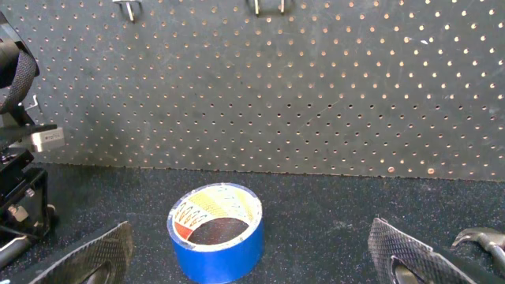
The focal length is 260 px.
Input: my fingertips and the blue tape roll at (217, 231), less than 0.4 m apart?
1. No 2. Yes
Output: 2. Yes
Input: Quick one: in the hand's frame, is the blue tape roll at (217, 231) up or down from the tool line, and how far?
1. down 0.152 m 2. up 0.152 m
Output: 1. down 0.152 m
